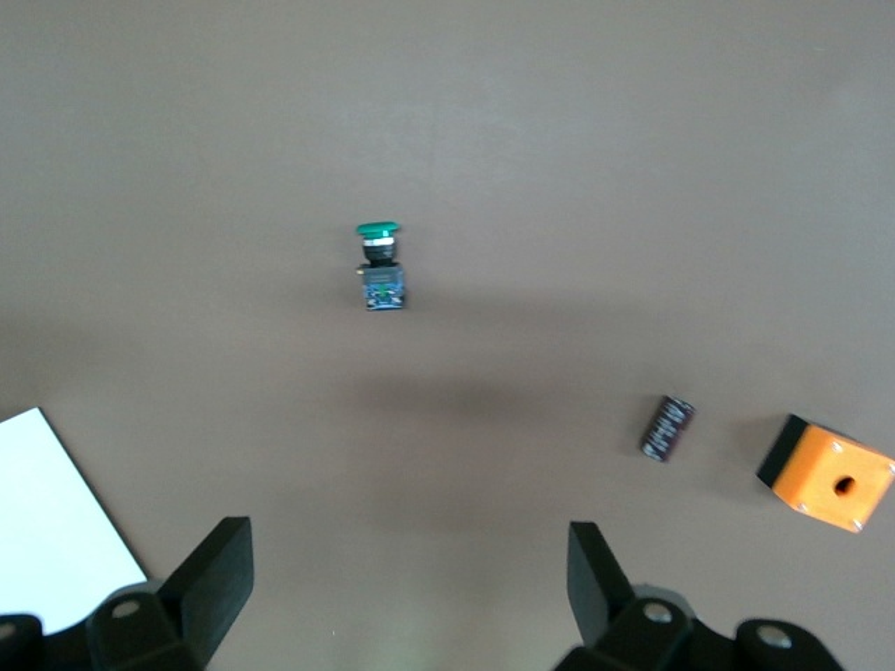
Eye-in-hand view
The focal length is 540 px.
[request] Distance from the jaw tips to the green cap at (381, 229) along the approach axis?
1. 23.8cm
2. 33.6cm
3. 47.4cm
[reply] 2
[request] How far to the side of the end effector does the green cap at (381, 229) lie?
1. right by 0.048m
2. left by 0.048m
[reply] 2
